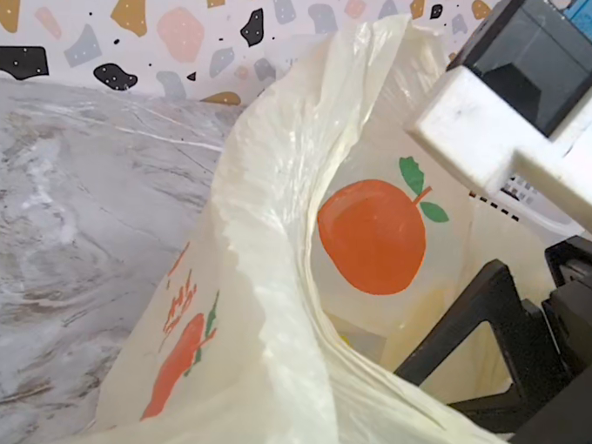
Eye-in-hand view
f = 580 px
which is nearer, the point at [412, 132] or the point at [440, 341]
Tell me briefly.
Answer:
Going with the point at [412, 132].
which is nearer, the point at [581, 279] or the point at [113, 99]
Tell me briefly.
Answer:
Going with the point at [581, 279].
which is nearer, the point at [236, 72] or the point at [8, 95]
Tell me briefly.
Answer:
Going with the point at [8, 95].
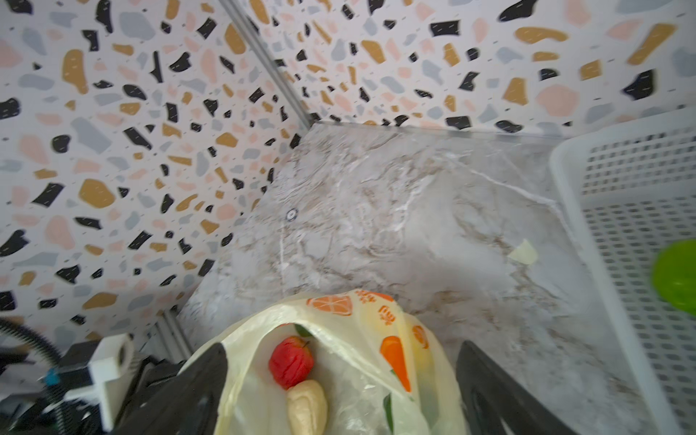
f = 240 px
which is nearer, the point at [595, 143] or the point at [324, 57]
Tell me briefly.
Answer:
Going with the point at [595, 143].
which is nearer, the point at [108, 393] or the point at [235, 112]
Tell me briefly.
Answer:
Going with the point at [108, 393].
which is nearer, the point at [348, 136] or the point at [509, 244]
Tell me briefly.
Answer:
Going with the point at [509, 244].
